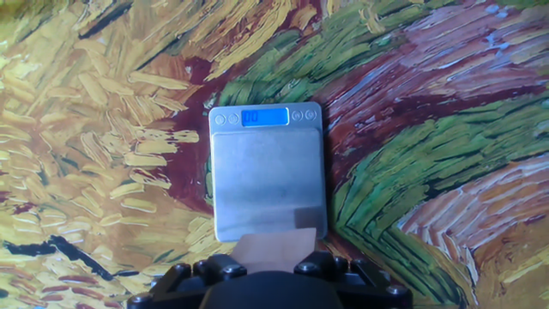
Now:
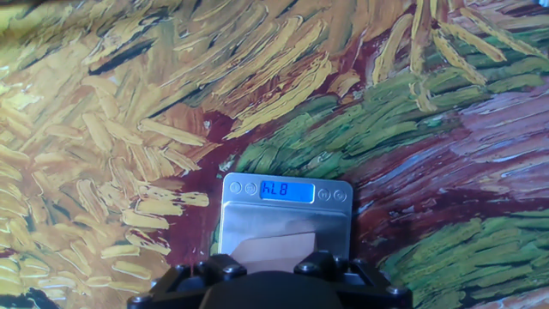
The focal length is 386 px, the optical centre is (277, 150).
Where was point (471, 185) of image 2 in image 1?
[422, 92]
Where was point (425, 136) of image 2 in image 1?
[377, 55]
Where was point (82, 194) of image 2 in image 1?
[87, 145]
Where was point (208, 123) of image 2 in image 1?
[189, 68]
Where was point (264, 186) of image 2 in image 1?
[245, 115]
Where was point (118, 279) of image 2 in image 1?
[128, 214]
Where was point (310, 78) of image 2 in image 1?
[274, 16]
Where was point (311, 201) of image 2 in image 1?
[287, 123]
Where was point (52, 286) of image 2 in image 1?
[70, 231]
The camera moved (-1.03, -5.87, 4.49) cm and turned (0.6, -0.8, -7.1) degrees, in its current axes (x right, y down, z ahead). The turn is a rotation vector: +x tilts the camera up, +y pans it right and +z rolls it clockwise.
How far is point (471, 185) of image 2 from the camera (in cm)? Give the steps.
Same point in image 1: (422, 92)
Lens distortion: small
Without the rotation = (422, 92) rotated by (-0.6, 0.8, 7.1) degrees = (434, 115)
Shift in y = 115 - 185 = -70 px
Pixels from centre = 115 - 150 = -35 px
Depth = (focal length · move down - pixels from centre · move ahead) / shift = (386 · (-5.87) - (-35) · 4.49) / (-70) = (-2265.82 - (-157.15)) / (-70) = -2108.67 / (-70) = 30.1 cm
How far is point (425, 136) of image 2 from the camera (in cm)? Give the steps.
Same point in image 1: (377, 55)
Lens distortion: small
Without the rotation = (377, 55) rotated by (-0.6, 0.8, 7.1) degrees = (393, 72)
Shift in y = 72 - 136 = -64 px
Pixels from centre = 72 - 150 = -78 px
Depth = (focal length · move down - pixels from centre · move ahead) / shift = (386 · (-5.87) - (-78) · 4.49) / (-64) = (-2265.82 - (-350.22)) / (-64) = -1915.6 / (-64) = 29.9 cm
